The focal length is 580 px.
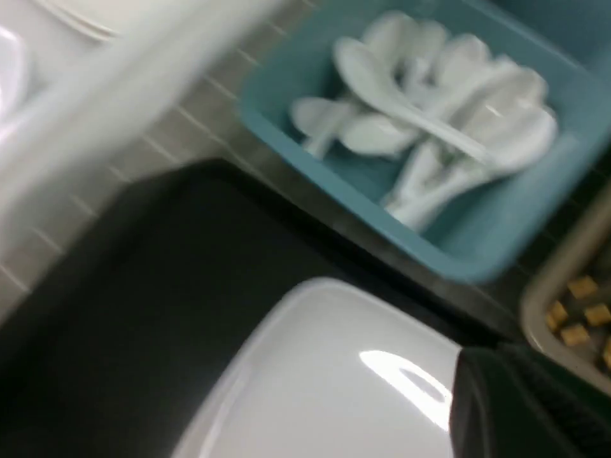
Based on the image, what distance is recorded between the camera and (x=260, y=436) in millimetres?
418

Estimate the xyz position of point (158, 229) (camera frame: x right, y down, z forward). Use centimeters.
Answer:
(-11.6, 0.1, 45.4)

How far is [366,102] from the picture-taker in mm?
474

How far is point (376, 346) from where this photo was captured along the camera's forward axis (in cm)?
43.8

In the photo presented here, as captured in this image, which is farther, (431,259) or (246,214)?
(246,214)

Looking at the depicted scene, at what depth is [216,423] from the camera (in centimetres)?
41.7

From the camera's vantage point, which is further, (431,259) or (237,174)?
(237,174)

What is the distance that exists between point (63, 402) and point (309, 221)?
0.228 meters

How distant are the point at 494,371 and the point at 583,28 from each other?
1.593 ft

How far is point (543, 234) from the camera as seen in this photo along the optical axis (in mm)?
467

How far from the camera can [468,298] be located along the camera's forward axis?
17.74 inches

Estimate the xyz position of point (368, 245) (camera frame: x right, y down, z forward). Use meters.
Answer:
(0.050, 0.013, 0.458)

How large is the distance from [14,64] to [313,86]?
24.0cm

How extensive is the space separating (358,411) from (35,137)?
0.301 metres

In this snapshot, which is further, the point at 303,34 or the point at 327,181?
the point at 303,34

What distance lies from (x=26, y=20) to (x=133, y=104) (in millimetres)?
141

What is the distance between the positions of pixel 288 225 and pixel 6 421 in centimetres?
25.3

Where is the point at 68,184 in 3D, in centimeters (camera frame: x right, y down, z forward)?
(-19.1, -3.6, 46.1)

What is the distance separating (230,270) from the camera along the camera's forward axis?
1.466ft

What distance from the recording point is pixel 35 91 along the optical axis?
1.573 ft

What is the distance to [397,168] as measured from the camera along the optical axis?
1.564 ft
